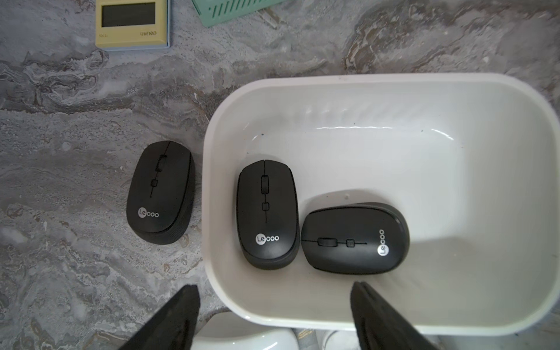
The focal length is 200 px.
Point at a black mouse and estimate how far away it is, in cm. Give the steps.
Pixel: (267, 197)
Opposite edges: (236, 217), (297, 212)
Size in the image = √((297 - 236)² + (217 - 212)²) = 61 px
Physical size ≈ 5.4 cm
Distance = focal length × physical size / size in the image = 200 × 5.4 / 61 = 17.7 cm
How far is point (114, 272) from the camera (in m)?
0.213
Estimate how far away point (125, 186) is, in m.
0.214
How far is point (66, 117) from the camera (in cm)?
21.9
